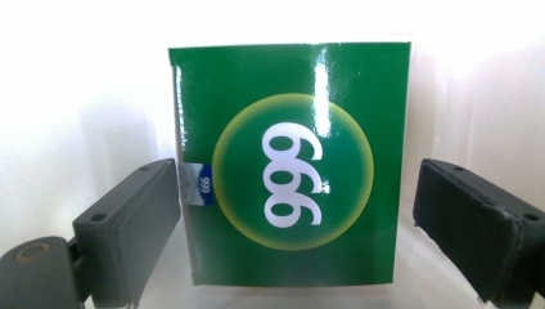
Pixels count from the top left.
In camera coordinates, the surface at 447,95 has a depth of 170mm.
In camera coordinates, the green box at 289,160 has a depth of 80mm.
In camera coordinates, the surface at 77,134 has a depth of 183mm.
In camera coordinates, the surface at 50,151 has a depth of 186mm.
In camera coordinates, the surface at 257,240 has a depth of 85mm.
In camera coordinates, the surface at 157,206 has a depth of 80mm.
